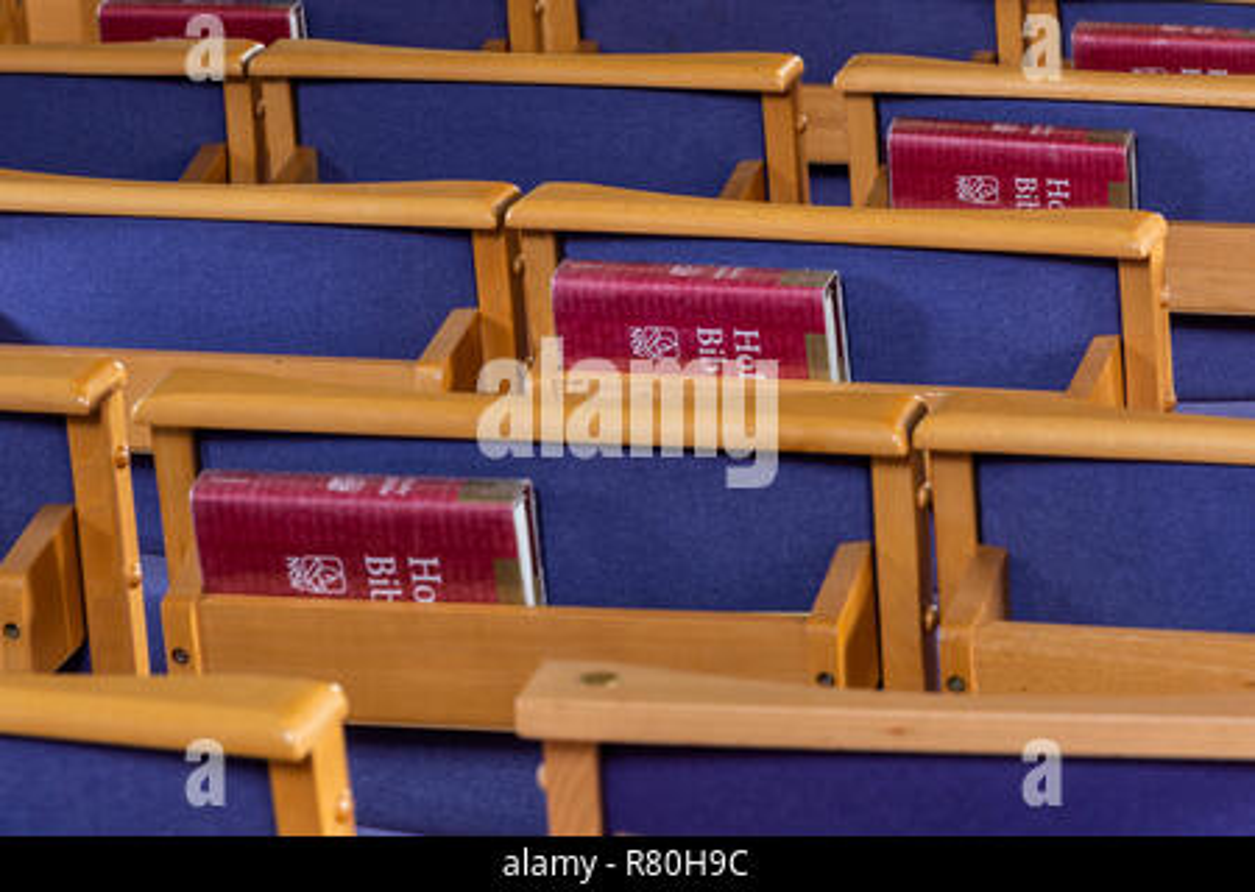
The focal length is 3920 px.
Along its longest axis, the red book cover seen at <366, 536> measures 0.2 meters.
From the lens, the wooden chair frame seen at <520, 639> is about 2.5 meters away.
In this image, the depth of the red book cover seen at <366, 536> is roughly 2.5 meters.
